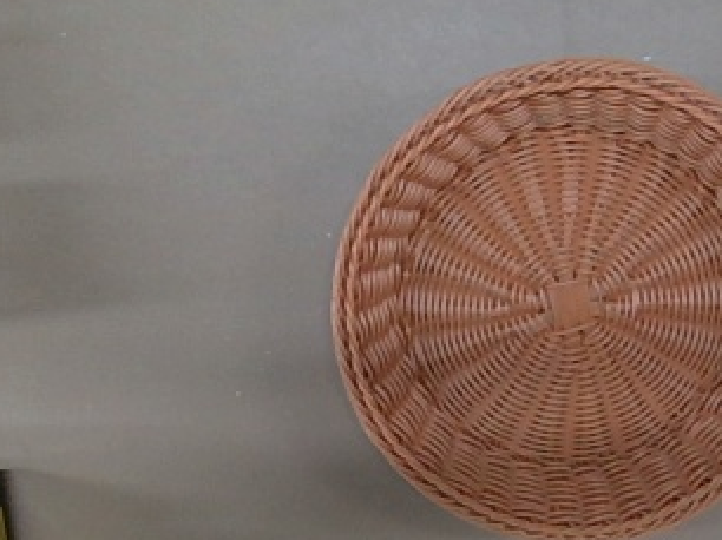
need distance the surface at (588, 409) to the surface at (185, 64)
Answer in a sentence.
Answer:
The 3D distance between the surface at (588, 409) and the surface at (185, 64) comes to 340 millimetres.
Quick one: depth of the surface at (336, 107)? Answer in a sentence.
Answer:
Relative to the camera, the surface at (336, 107) sits at a depth of 597 millimetres.
does the camera sit more than 1000 millimetres from the surface at (520, 135)
Write 1 for yes and 0 for no.
Answer:
0
What's the distance to the surface at (421, 477) from the camera position? Answer in a sentence.
Answer:
The distance from the camera to the surface at (421, 477) is 568 millimetres.
Tell me how far into the scene the surface at (588, 409) sits, measured from the camera. Answer in a sentence.
Answer:
The surface at (588, 409) appears at a camera distance of 582 millimetres.
Checking: how far is the surface at (239, 36) from my camera right now? Answer in a sentence.
Answer:
Seen from the camera, the surface at (239, 36) lies at a depth of 602 millimetres.
Work out how far the surface at (185, 64) is from the camera's viewpoint. Answer in a sentence.
Answer:
The z-distance from the camera to the surface at (185, 64) is 609 millimetres.
